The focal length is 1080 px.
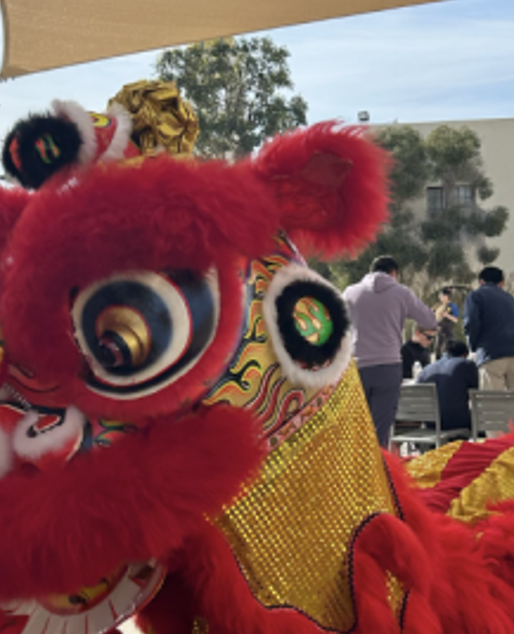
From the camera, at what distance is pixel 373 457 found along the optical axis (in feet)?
5.95

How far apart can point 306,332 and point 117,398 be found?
1.19 feet

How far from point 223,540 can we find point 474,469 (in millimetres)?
1079

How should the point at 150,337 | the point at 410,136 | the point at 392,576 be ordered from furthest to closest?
the point at 410,136, the point at 392,576, the point at 150,337

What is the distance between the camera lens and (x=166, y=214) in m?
1.46

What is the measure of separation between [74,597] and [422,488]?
111 centimetres

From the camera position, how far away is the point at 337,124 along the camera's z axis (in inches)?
71.3

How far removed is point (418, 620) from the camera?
1715mm

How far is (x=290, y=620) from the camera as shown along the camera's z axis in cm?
158

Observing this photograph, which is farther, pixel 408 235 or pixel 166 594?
pixel 408 235

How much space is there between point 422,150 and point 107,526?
3053 cm

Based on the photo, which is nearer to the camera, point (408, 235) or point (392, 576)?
point (392, 576)

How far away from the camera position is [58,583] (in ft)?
4.45

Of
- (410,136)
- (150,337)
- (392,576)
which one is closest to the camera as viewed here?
(150,337)

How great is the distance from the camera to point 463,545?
2005mm

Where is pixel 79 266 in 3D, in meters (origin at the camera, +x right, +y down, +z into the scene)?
(-0.24, -0.07, 1.47)

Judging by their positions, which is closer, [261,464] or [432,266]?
[261,464]

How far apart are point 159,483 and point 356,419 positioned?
48 cm

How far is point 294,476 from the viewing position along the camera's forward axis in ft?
5.50

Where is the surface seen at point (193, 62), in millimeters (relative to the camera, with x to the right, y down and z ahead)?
(-1586, -6249, 26785)

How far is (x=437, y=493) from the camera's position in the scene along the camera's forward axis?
7.85 ft

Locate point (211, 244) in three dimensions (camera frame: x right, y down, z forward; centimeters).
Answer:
(-6, -10, 149)

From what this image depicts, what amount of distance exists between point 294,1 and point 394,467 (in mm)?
6679
